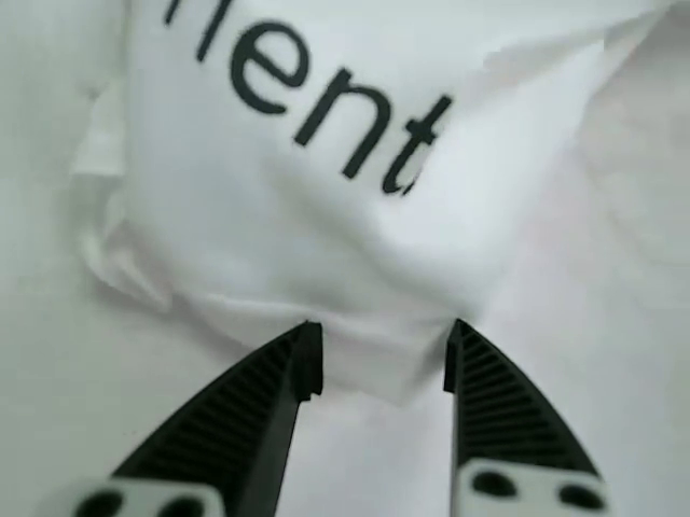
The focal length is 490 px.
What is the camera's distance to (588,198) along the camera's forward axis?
0.436ft

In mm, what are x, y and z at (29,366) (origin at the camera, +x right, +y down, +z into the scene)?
(-107, 37, 165)

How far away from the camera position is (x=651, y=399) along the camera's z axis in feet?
0.450

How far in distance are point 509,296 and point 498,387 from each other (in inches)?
1.37

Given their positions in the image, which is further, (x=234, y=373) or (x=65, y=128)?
(x=65, y=128)

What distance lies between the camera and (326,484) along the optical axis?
156 millimetres

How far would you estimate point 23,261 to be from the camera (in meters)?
0.160

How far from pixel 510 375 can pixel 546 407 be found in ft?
0.043

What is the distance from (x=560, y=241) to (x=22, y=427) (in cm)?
18.6

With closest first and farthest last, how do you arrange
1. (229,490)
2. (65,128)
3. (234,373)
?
1. (229,490)
2. (234,373)
3. (65,128)

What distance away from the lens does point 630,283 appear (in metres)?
0.134

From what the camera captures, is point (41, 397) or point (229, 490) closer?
point (229, 490)

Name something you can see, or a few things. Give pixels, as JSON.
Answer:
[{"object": "bunched white shirt", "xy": [325, 194]}]

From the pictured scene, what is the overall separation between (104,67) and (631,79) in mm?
148

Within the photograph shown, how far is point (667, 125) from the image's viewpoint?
127 millimetres

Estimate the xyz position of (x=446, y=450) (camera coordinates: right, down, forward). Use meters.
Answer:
(0.031, 0.059, 0.148)

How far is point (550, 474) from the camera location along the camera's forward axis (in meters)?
0.085

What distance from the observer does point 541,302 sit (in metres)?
0.138
